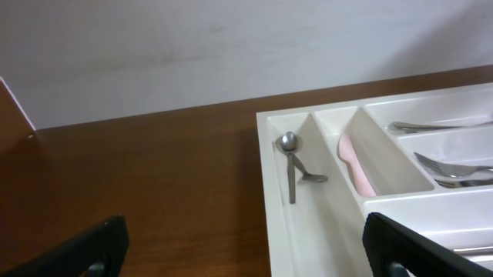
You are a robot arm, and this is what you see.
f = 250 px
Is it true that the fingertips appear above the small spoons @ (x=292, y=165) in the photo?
No

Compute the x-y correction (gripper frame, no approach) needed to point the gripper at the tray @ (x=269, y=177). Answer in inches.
Right: 1.1 inches / down: 4.1 inches

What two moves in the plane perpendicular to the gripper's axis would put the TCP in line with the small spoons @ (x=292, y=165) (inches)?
Right: 2.7 inches / down: 5.3 inches

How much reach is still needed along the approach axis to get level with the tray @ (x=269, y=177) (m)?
0.182 metres

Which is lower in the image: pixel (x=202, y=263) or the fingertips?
Pixel (x=202, y=263)

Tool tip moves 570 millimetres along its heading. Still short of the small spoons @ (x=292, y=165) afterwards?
No

